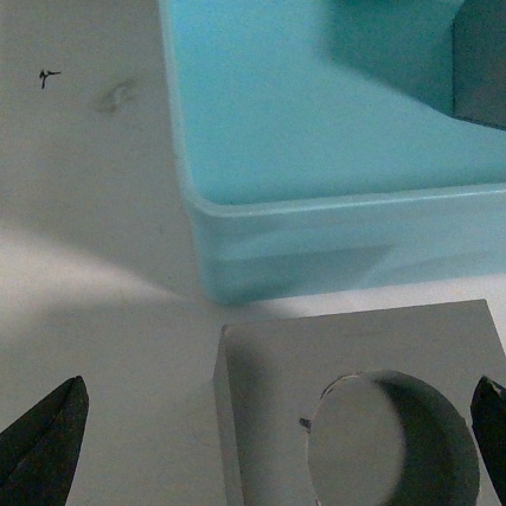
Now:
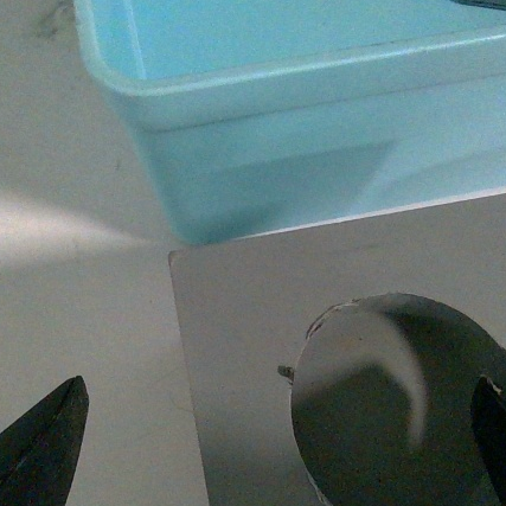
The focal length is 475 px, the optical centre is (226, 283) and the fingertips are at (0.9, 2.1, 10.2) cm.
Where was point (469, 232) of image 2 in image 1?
[444, 329]
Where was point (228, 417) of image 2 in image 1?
[262, 455]
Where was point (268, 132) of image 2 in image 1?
[299, 237]
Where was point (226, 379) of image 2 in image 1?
[261, 425]
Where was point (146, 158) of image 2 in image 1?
[203, 246]
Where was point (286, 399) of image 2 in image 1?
[304, 443]
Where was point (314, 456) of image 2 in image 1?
[322, 489]
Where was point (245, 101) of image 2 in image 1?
[288, 222]
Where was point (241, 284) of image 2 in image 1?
[274, 355]
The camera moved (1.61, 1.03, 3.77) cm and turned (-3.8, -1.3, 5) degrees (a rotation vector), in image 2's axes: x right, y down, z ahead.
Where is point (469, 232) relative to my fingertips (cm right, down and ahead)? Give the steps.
Same point in image 1: (444, 329)
Lens distortion: small
Corrected for the turn = (444, 329) rotated by (3.8, 1.3, -5) degrees = (458, 278)
Shift in y = 278 − 232 = 46 px
Pixels from centre = 278 − 283 = -5 px
Depth = (focal length × move down − pixels from centre × move ahead) ÷ shift = (475 × 1.03 − (-5) × 3.77) ÷ 46 = (489.25 − (-18.85)) ÷ 46 = 508.1 ÷ 46 = 11.0 cm
Right of the camera = (x − centre x) × depth ÷ focal length = (469 − 226) × 11.0 ÷ 475 = 5.6 cm
Down from the camera = (y − centre y) × depth ÷ focal length = (232 − 283) × 11.0 ÷ 475 = -1.2 cm
From the fingertips = (right, down, depth) − fingertips = (5.6, -1.2, 11.0) − (0.9, 2.1, 10.2) = (4.7, -3.3, 0.8) cm
Is that point where the fingertips would close? no
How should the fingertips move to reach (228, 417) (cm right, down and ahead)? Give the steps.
Same point in image 1: (262, 455)
Lens distortion: small
Corrected for the turn = (262, 455) rotated by (3.8, 1.3, -5) degrees = (285, 416)
Shift in x = 285 − 228 = 57 px
Pixels from centre = 285 − 226 = 59 px
Depth = (focal length × move right − pixels from centre × move ahead) ÷ shift = (475 × 1.61 − 59 × 3.77) ÷ 57 = (764.75 − 222.43) ÷ 57 = 542.32 ÷ 57 = 9.5 cm
Right of the camera = (x − centre x) × depth ÷ focal length = (228 − 226) × 9.5 ÷ 475 = 0.0 cm
Down from the camera = (y − centre y) × depth ÷ focal length = (417 − 283) × 9.5 ÷ 475 = 2.7 cm
From the fingertips = (right, down, depth) − fingertips = (0.0, 2.7, 9.5) − (0.9, 2.1, 10.2) = (-0.9, 0.6, -0.7) cm
Is that point where the fingertips would close? yes
